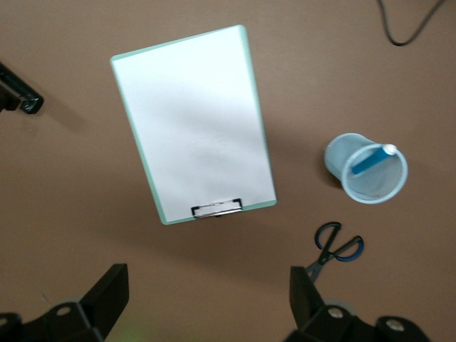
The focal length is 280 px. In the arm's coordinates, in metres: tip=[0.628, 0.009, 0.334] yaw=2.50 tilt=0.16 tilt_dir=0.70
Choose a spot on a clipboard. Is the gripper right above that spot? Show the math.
Clipboard: at (189, 94)
Where the gripper would land: (228, 155)
Offset right in the picture ~ -0.064 m
Offset up in the picture ~ 0.104 m
Picture right, in the arm's axes = (cos(yaw), sin(yaw)) = (cos(2.50), sin(2.50)) = (-0.801, 0.598)
Picture up, in the arm's axes = (-sin(yaw), cos(yaw)) = (-0.598, -0.801)
Move = offset right * picture right + offset up * picture up = -0.064 * (-0.801, 0.598) + 0.104 * (-0.598, -0.801) = (-0.011, -0.122) m
Target = tip + move = (0.628, 0.009) + (-0.011, -0.122) = (0.617, -0.113) m
Distance to move = sqrt((-0.011)**2 + (-0.122)**2) = 0.122 m
Lined up (within 0.02 m)? 0.122 >= 0.02, so no
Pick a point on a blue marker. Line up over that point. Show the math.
Blue marker: at (388, 149)
Where the gripper would land: (228, 155)
Offset right in the picture ~ 0.214 m
Offset up in the picture ~ 0.031 m
Picture right, in the arm's axes = (cos(yaw), sin(yaw)) = (cos(2.50), sin(2.50)) = (-0.801, 0.598)
Picture up, in the arm's axes = (-sin(yaw), cos(yaw)) = (-0.598, -0.801)
Move = offset right * picture right + offset up * picture up = 0.214 * (-0.801, 0.598) + 0.031 * (-0.598, -0.801) = (-0.190, 0.103) m
Target = tip + move = (0.628, 0.009) + (-0.190, 0.103) = (0.438, 0.112) m
Distance to move = sqrt((-0.190)**2 + 0.103**2) = 0.216 m
Lined up before moving (within 0.02 m)? 0.216 >= 0.02, so no
